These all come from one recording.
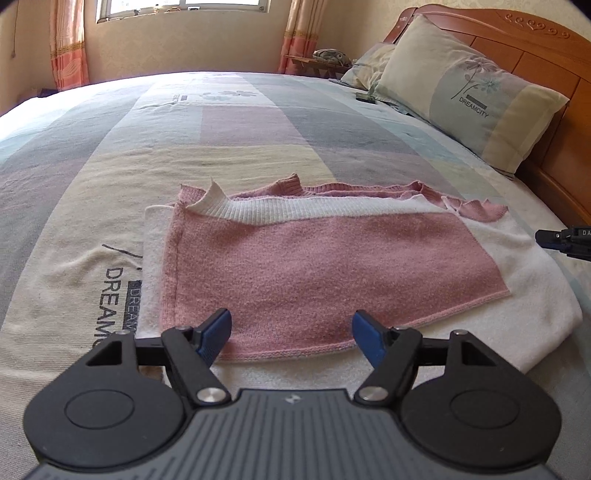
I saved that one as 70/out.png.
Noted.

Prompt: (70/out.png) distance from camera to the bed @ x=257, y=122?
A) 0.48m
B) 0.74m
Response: A

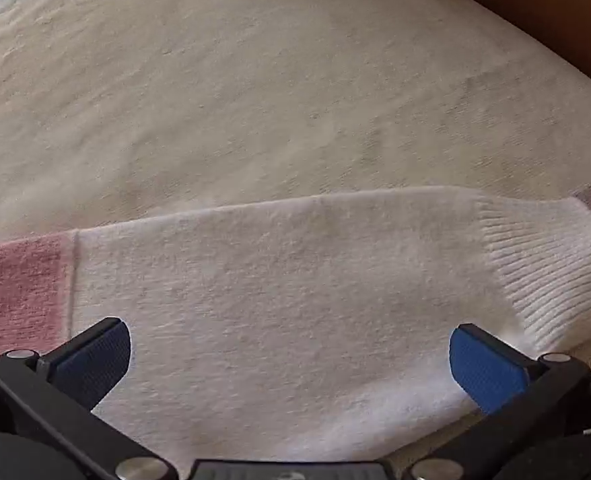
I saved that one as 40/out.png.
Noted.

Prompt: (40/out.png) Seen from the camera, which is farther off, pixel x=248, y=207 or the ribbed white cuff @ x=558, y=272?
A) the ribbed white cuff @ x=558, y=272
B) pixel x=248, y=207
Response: B

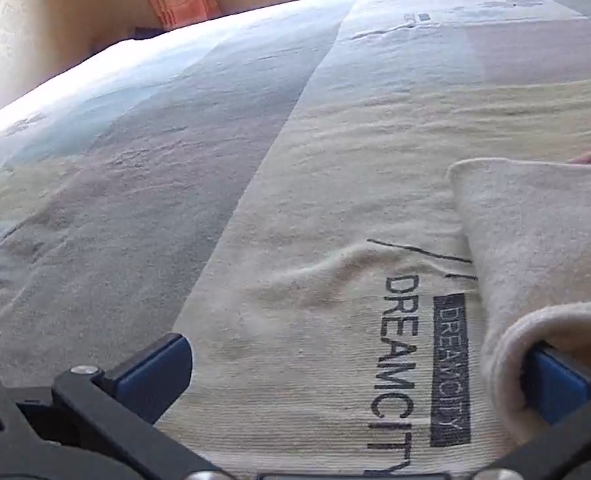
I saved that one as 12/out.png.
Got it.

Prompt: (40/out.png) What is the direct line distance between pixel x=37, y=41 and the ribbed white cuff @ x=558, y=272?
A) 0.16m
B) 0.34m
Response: B

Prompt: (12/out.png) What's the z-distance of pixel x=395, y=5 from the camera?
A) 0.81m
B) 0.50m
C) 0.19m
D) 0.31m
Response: A

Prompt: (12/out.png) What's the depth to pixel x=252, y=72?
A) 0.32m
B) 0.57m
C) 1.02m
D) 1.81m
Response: B

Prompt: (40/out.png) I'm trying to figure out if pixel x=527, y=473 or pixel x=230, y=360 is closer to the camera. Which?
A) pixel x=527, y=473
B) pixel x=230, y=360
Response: A

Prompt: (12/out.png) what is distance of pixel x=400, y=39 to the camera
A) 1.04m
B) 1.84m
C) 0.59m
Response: C

